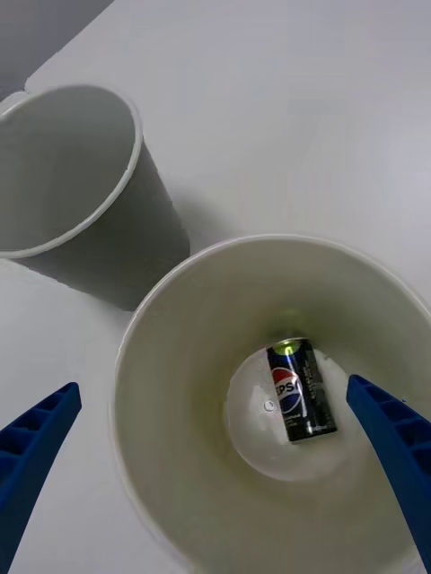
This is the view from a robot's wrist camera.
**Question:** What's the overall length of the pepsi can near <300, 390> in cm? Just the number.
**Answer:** 10.2

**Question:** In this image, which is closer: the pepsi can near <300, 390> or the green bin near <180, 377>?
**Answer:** green bin

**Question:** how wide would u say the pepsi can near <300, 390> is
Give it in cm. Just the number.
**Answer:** 5.0

